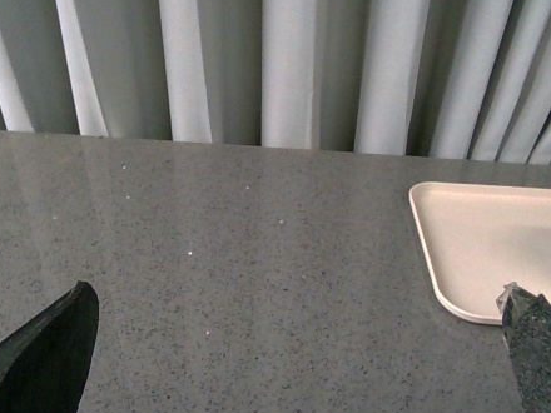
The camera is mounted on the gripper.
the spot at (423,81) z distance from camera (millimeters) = 670
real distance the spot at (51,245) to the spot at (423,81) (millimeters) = 502
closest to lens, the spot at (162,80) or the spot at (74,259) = spot at (74,259)
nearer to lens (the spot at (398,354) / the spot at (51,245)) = spot at (398,354)
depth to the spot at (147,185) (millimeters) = 601
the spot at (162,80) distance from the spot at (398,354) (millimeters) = 482
